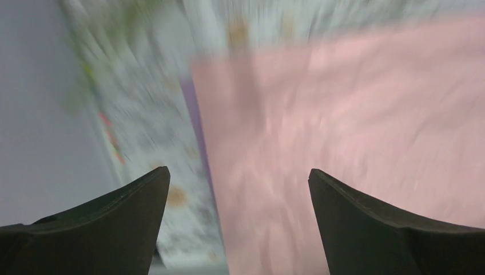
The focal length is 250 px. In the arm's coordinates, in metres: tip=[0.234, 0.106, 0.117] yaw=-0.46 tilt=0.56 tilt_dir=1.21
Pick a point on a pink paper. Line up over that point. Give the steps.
Pink paper: at (359, 107)
Going straight down, the gripper lands at: (248, 124)
Error right in the image ≈ 0.111 m
Error up in the image ≈ 0.021 m
Image right, in the arm's axes = (cos(yaw), sin(yaw)) = (cos(-0.46), sin(-0.46)) = (0.896, -0.444)
Image up, in the arm's axes = (-sin(yaw), cos(yaw)) = (0.444, 0.896)
Move = error right * image right + error up * image up = 0.111 * (0.896, -0.444) + 0.021 * (0.444, 0.896) = (0.109, -0.030) m
Goal = tip + move = (0.234, 0.106) + (0.109, -0.030) = (0.343, 0.076) m
Distance to move = sqrt(0.109^2 + (-0.030)^2) = 0.113 m
Lined up already (within 0.02 m)? 0.113 >= 0.02, so no
